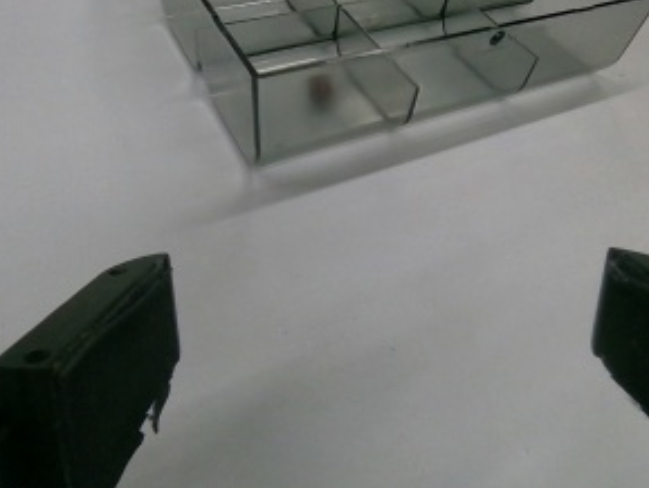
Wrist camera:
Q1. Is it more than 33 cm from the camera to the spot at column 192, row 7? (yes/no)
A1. no

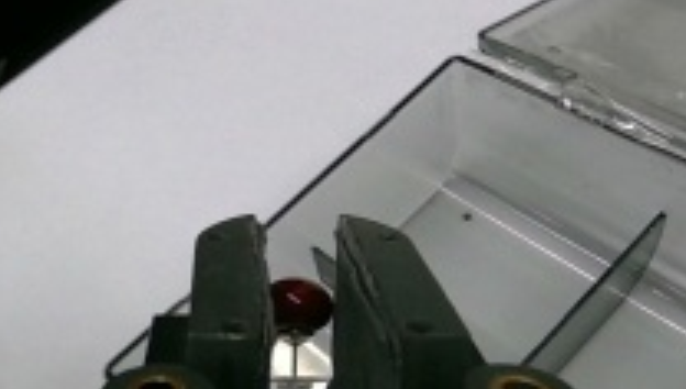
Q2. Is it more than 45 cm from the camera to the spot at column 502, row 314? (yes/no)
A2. no

